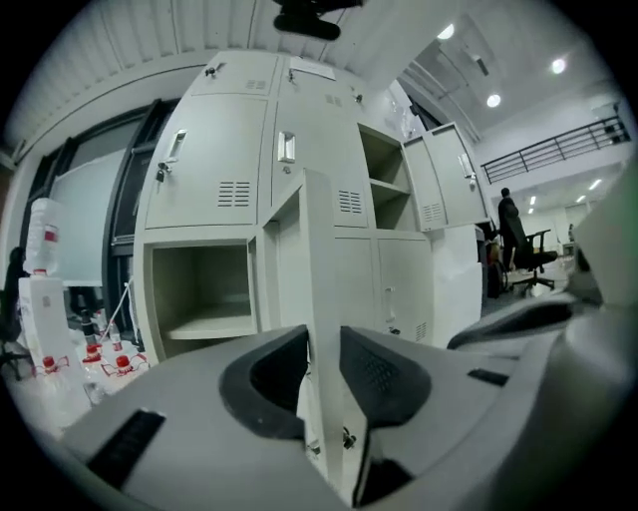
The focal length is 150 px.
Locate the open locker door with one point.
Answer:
[317,251]

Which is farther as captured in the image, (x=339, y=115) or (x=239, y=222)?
(x=339, y=115)

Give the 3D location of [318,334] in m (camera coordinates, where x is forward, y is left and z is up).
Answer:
(0.096, 0.003, -0.055)

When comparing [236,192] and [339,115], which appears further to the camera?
[339,115]

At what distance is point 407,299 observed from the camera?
49.7cm

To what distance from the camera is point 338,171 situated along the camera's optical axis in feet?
1.367

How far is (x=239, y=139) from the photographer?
0.310m

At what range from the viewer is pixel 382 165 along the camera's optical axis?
27.62 inches

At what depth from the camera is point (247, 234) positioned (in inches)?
11.75

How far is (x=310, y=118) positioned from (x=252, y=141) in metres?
0.240

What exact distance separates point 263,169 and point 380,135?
0.571 meters

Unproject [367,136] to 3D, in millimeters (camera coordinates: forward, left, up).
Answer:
(557, -202, 530)

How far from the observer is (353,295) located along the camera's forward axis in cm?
39.4

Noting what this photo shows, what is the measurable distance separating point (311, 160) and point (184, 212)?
0.344 metres

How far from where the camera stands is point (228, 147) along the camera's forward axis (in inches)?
11.70

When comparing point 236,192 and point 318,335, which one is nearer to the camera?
point 318,335

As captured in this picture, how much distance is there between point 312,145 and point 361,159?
18.0 cm

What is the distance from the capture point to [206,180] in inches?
10.64
